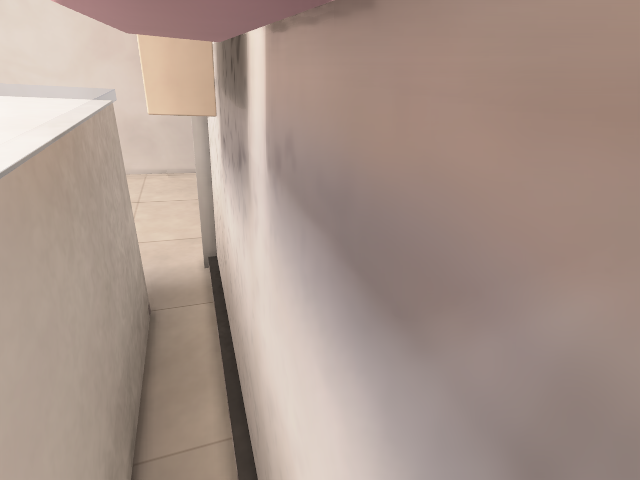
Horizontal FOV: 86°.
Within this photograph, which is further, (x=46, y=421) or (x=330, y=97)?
(x=46, y=421)

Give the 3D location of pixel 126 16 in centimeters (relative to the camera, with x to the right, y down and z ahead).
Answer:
(-8.8, -10.1, 15.6)

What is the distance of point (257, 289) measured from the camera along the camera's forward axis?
514 millimetres

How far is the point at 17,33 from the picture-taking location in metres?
2.191

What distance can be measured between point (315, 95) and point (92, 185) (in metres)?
0.677

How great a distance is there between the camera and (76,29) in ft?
7.471

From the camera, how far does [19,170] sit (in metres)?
0.412

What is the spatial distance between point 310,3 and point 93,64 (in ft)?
9.889

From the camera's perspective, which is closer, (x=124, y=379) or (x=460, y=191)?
(x=460, y=191)

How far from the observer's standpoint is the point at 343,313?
20.3cm

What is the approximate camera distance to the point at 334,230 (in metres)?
0.205

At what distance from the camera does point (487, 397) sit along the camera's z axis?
0.102 meters

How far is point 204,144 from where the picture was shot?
136.9 centimetres

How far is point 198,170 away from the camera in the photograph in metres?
1.406

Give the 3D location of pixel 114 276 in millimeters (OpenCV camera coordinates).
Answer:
(-486, 86, 815)

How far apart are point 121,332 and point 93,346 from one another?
0.227 m

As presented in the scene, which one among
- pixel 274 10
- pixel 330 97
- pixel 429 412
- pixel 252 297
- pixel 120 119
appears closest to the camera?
pixel 274 10

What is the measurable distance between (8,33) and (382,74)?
310.9 cm

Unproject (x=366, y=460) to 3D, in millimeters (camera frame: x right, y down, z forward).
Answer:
(26, 122, 191)

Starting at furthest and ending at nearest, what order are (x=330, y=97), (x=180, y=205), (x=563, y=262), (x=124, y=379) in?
(x=180, y=205), (x=124, y=379), (x=330, y=97), (x=563, y=262)

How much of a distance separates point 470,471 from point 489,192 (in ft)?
0.296

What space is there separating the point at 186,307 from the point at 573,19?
1.436 metres

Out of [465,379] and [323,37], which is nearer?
[465,379]
